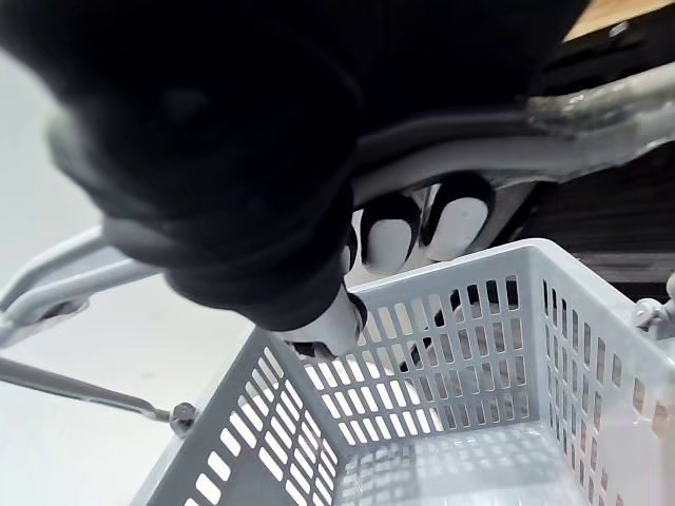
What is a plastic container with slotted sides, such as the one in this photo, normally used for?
It is normally used for holding and carrying items.

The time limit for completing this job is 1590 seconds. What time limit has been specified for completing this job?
1590 seconds

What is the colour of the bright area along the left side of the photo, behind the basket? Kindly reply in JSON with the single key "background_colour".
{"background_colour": "white"}

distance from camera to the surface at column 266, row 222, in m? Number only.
0.065

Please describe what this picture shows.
The picture shows a close view of a black robotic hand with white-padded fingertips at the rim of a grey plastic basket with slotted sides, which appears to be empty.

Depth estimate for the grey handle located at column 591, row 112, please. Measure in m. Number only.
0.093

